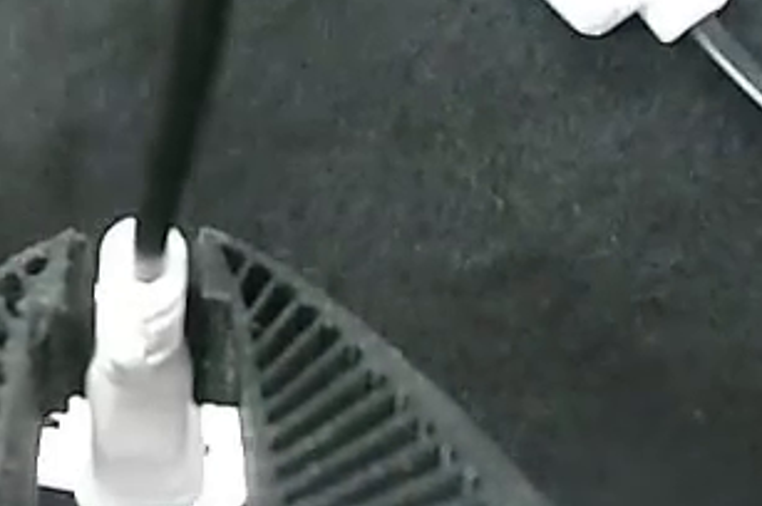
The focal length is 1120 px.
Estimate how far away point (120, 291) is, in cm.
12.4
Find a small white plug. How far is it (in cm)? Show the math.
Location: (142, 474)
Endpoints: (90, 366), (191, 376)
Span in pixels = √((191 - 90)² + (376 - 366)²) = 101 px
True span ≈ 1.1 cm
Distance from the camera = focal length · true span / span in pixels = 1120 · 1.1 / 101 = 12.2 cm
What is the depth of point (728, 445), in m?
0.166
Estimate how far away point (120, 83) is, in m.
0.198
